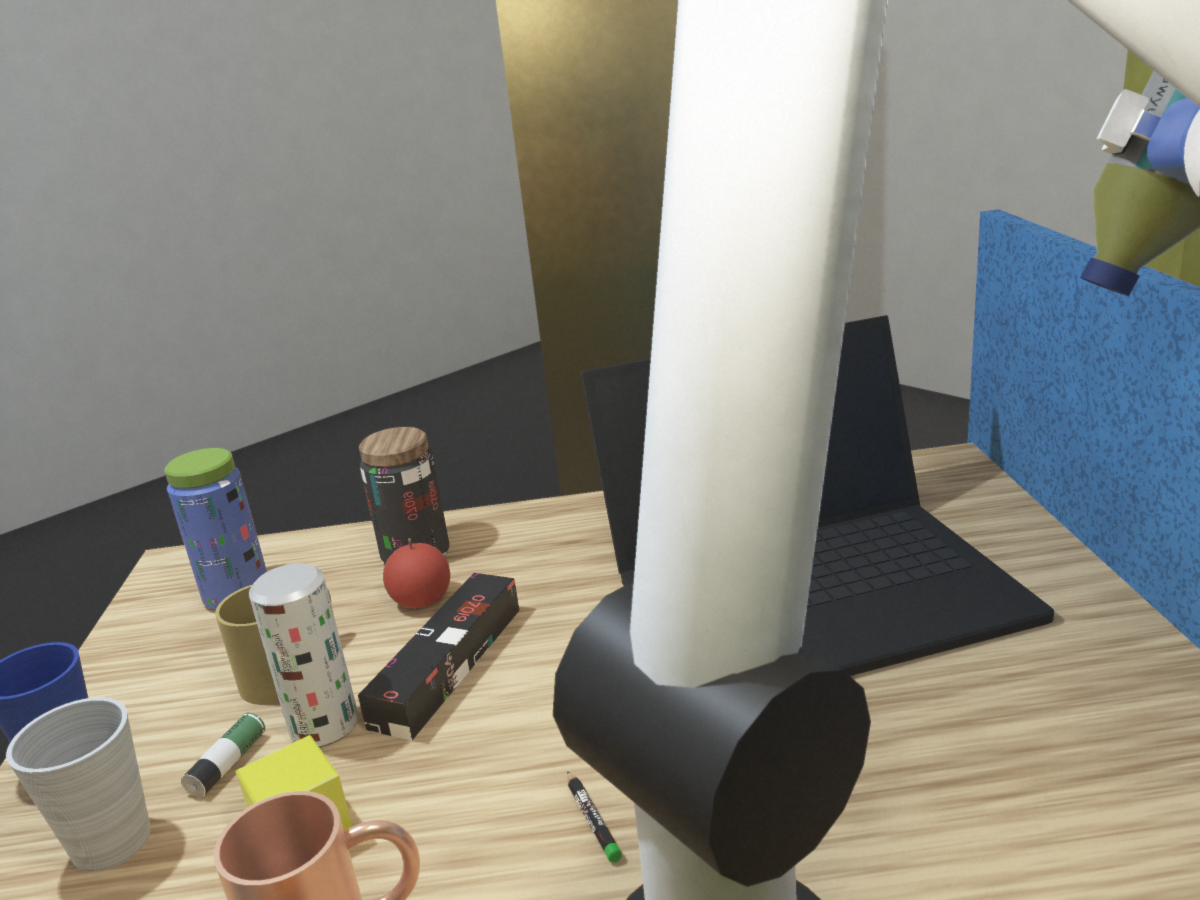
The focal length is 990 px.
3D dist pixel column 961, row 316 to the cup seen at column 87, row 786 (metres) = 2.700
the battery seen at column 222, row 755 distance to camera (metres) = 0.724
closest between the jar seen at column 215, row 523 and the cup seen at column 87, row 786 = cup
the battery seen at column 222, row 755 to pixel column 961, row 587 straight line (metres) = 0.600
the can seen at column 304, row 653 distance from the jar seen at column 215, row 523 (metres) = 0.247
